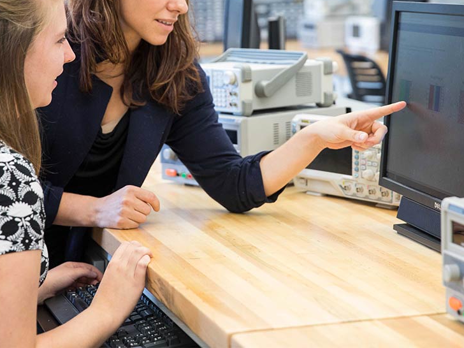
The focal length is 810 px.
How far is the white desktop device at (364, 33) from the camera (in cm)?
520.3
